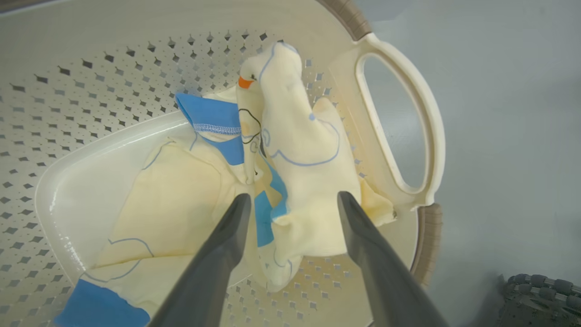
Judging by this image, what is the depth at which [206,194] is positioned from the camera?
22.3 cm

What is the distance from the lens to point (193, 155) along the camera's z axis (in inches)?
8.61

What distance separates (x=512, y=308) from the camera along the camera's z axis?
0.319 m

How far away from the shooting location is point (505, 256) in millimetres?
380

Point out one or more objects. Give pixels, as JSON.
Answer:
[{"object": "crumpled garment", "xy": [303, 150]}]

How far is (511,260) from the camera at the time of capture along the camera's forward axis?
0.382 meters

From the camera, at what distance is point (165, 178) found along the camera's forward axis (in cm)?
21.1

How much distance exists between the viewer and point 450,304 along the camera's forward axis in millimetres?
342

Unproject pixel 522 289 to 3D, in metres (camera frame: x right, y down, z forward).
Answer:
(0.365, 0.210, 0.325)

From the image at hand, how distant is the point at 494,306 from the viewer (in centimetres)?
36.5

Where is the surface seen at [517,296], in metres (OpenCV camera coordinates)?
(0.357, 0.221, 0.325)
